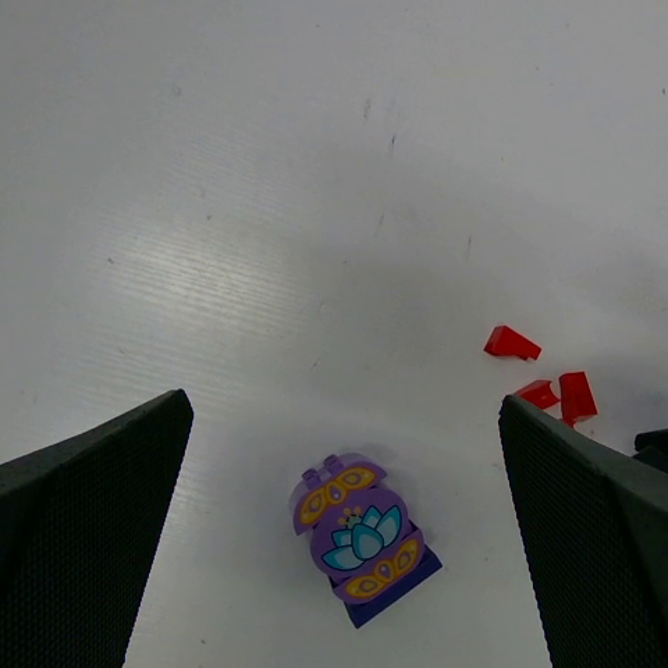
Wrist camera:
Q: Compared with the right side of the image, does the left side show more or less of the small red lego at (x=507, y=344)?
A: less
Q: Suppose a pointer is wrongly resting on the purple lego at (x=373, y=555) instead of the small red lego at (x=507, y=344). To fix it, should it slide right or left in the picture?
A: right
